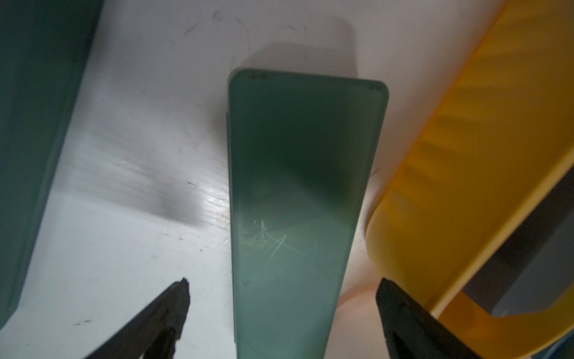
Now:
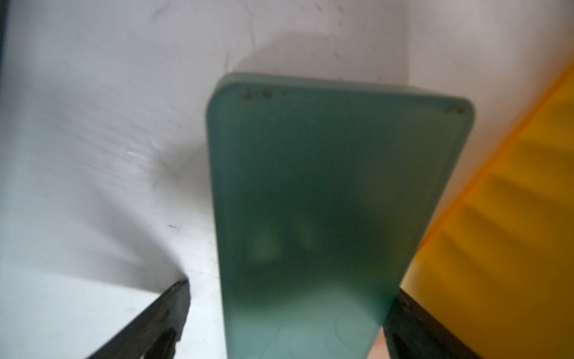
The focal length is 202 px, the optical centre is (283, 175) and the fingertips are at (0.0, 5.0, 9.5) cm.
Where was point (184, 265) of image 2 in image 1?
[198, 217]
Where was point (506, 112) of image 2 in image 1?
[427, 96]
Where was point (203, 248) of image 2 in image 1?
[212, 202]
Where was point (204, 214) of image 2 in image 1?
[214, 173]
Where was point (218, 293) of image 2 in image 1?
[225, 240]
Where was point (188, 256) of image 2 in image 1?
[201, 208]
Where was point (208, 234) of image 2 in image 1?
[217, 189]
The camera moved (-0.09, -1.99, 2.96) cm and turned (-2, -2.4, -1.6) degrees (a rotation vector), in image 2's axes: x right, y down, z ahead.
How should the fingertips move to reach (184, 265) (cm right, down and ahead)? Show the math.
Match in image 1: (198, 217)
Lens distortion: small
With the camera's turn undone = (198, 217) rotated by (2, 2.4, 1.6) degrees = (207, 207)
Shift in y = 207 − 265 = -58 px
Pixels from centre = 207 − 175 = 32 px
Depth = (focal length × move down − pixels from centre × move ahead) ÷ shift = (202 × (-1.99) − 32 × 2.96) ÷ (-58) = (-401.98 − 94.72) ÷ (-58) = -496.7 ÷ (-58) = 8.6 cm
Right of the camera ≈ -4.2 cm
Down from the camera ≈ 3.6 cm
Offset = (right, down, depth) − fingertips = (-4.2, 3.6, 8.6) − (0.0, 5.0, 9.5) = (-4.2, -1.4, -0.9) cm
Between the fingers? maybe
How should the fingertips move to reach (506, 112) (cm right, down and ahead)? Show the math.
Match in image 1: (427, 96)
Lens distortion: small
With the camera's turn undone = (427, 96) rotated by (2, 2.4, 1.6) degrees = (445, 89)
Shift in x = 445 − 506 = -61 px
Pixels from centre = 445 − 283 = 162 px
Depth = (focal length × move right − pixels from centre × move ahead) ÷ shift = (202 × (-0.09) − 162 × 2.96) ÷ (-61) = (-18.18 − 479.52) ÷ (-61) = -497.7 ÷ (-61) = 8.2 cm
Right of the camera ≈ 9.1 cm
Down from the camera ≈ -2.4 cm
Offset = (right, down, depth) − fingertips = (9.1, -2.4, 8.2) − (0.0, 5.0, 9.5) = (9.1, -7.4, -1.3) cm
Between the fingers? no
